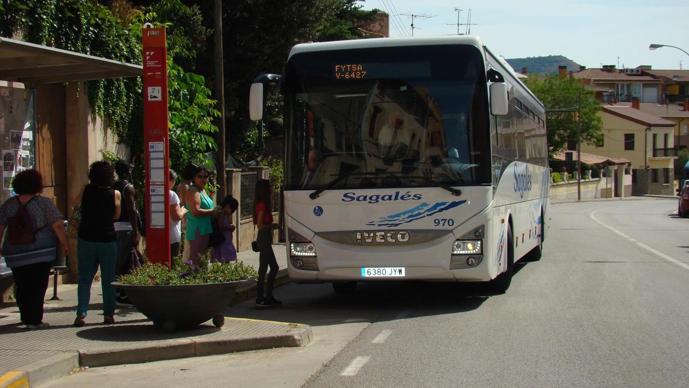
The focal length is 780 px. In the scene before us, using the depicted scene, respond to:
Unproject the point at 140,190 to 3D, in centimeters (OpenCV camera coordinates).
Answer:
(-339, -6, 1295)

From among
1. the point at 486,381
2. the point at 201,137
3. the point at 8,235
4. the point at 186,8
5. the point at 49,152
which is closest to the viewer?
the point at 486,381

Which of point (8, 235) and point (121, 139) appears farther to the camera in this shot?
point (121, 139)

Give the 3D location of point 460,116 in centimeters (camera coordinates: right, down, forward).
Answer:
(140, -93, 938)

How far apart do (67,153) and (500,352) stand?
7.48 metres

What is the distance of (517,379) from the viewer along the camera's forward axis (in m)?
6.16

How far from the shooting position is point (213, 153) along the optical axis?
17594 millimetres

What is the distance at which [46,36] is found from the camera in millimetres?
10578

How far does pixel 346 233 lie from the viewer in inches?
375

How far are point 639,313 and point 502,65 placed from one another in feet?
13.8

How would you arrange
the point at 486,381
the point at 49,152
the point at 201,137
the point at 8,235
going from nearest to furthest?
the point at 486,381 → the point at 8,235 → the point at 49,152 → the point at 201,137

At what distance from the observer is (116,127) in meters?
12.5

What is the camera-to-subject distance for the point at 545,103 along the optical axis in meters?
78.1

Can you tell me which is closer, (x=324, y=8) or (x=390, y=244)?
(x=390, y=244)

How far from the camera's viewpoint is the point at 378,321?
913 cm

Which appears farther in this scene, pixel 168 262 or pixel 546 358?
pixel 168 262

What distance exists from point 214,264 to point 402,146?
106 inches

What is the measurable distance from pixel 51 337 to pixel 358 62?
15.6ft

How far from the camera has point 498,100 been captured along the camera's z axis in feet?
30.7

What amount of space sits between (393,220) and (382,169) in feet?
2.04

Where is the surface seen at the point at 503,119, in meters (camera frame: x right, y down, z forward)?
(2.20, -1.04, 10.84)

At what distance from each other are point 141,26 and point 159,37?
15.3 ft

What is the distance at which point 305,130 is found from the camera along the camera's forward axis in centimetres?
970
